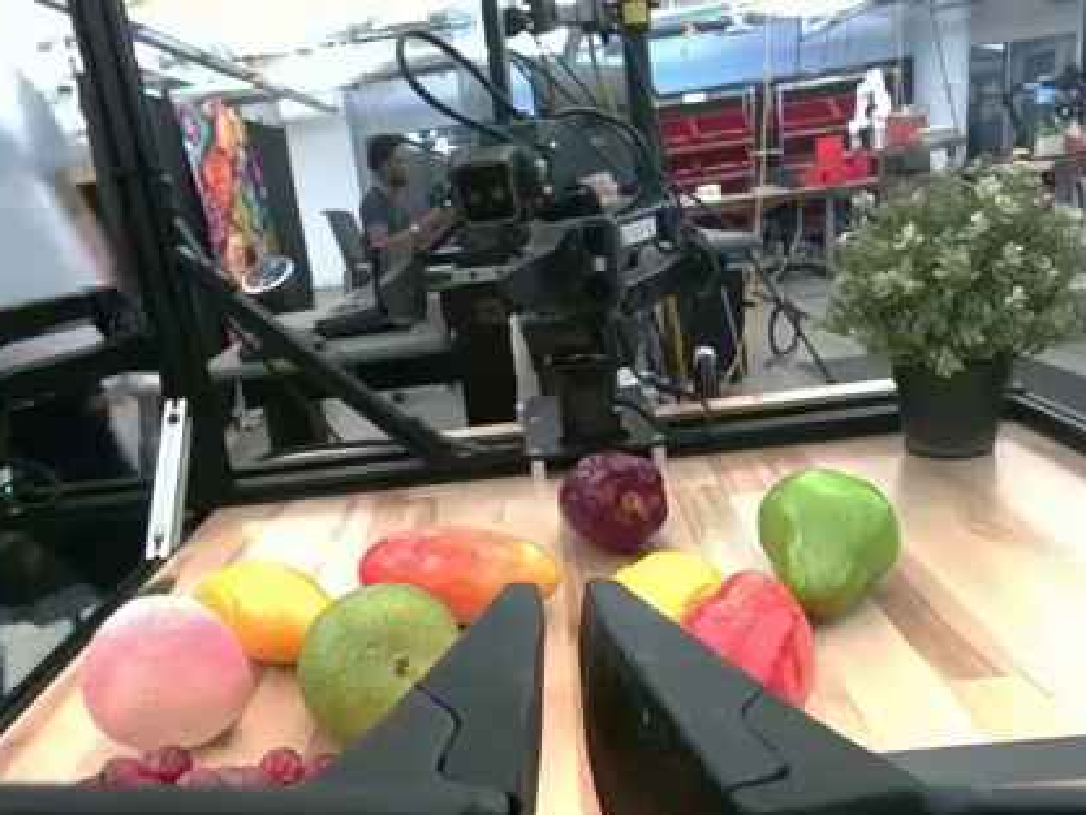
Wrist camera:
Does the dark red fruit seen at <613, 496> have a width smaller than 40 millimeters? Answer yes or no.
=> No.
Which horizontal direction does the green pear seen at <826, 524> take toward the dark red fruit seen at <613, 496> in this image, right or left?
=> Left.
